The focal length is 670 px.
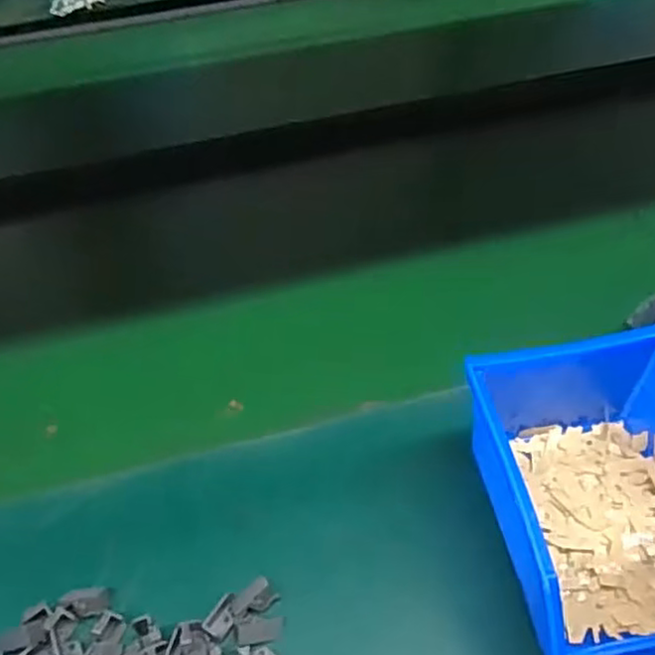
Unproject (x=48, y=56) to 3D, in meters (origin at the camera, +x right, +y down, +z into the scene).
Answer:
(-0.377, -0.363, 0.952)

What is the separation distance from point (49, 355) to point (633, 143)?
0.863 m

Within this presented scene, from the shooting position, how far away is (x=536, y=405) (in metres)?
0.368

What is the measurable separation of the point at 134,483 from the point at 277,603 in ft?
0.363

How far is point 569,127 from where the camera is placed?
97.5 cm

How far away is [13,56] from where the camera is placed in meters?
0.927

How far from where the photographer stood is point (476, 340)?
1.828ft

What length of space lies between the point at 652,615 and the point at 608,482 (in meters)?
0.068

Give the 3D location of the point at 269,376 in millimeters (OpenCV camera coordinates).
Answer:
(-47, 41, 540)

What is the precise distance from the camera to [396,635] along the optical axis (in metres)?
0.302

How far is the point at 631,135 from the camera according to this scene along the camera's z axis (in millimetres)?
972

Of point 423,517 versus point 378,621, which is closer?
point 378,621

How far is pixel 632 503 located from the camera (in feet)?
1.063

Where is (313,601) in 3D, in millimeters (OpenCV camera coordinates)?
(-7, 134, 315)

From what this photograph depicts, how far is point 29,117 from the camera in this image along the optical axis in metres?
1.002

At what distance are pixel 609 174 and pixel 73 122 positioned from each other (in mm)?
808

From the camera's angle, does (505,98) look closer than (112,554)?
No

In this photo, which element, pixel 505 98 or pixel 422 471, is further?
pixel 505 98

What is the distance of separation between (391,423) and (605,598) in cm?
14.5

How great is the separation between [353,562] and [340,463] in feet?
0.195

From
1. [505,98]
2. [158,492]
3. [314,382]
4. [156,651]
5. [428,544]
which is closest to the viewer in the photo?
[156,651]

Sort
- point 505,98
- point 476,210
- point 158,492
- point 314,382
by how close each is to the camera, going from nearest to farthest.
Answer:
1. point 158,492
2. point 314,382
3. point 505,98
4. point 476,210

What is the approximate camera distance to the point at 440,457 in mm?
360
